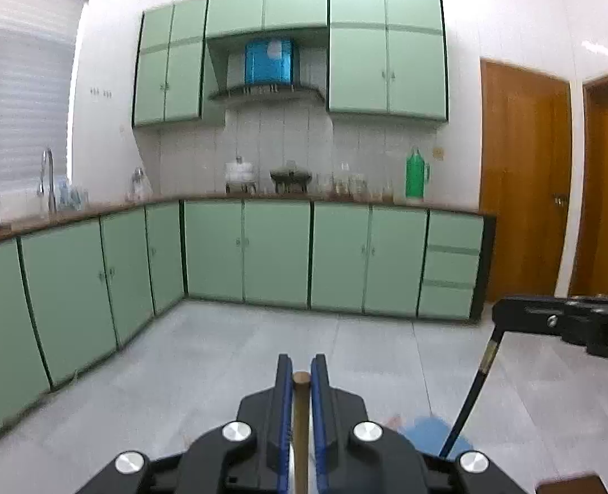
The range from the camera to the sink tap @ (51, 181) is 1.539 m.
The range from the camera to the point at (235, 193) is 2.400 m.
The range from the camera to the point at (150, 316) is 1.991 m.
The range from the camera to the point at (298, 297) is 2.330 m.
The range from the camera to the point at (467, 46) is 2.239 m.
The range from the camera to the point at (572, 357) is 1.620 m.
